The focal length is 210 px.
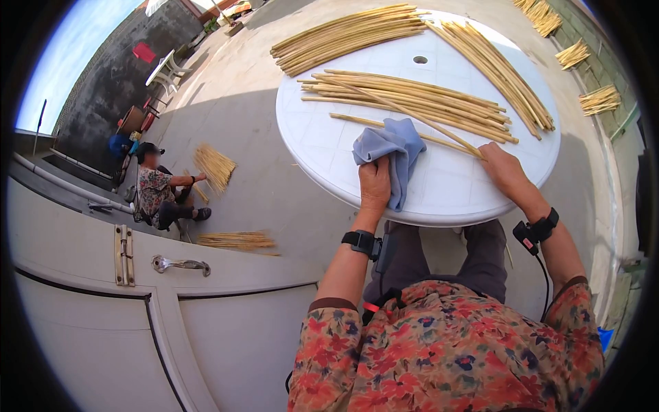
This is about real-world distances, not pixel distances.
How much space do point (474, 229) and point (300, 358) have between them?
2.094 ft

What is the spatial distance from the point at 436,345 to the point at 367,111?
483 mm

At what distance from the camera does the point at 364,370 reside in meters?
0.176

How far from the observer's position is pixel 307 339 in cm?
24.4

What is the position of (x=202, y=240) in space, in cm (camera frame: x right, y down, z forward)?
(-108.9, 31.1, 156.0)

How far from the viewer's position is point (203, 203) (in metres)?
1.625

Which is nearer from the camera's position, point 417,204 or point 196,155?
point 417,204

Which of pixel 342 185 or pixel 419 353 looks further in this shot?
pixel 342 185

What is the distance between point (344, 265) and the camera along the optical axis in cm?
32.2

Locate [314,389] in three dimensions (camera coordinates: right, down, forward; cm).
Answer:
(-1.6, 19.2, 15.5)

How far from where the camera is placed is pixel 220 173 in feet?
5.186

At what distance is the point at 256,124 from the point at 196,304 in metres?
1.558

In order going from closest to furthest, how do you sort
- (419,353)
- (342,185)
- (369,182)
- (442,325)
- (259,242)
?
(419,353) < (442,325) < (369,182) < (342,185) < (259,242)

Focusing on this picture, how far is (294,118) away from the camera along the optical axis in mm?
530

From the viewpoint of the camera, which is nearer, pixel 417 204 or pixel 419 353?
pixel 419 353

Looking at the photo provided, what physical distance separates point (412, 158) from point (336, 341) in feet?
1.074

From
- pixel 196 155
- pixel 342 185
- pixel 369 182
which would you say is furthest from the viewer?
pixel 196 155

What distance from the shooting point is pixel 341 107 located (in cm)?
49.3

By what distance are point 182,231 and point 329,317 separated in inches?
78.89

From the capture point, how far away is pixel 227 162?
62.61 inches

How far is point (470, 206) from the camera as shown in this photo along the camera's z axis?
339mm

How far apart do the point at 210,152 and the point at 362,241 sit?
1.903 meters

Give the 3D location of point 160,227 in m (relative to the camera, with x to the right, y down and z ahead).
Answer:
(-1.490, 0.203, 1.413)
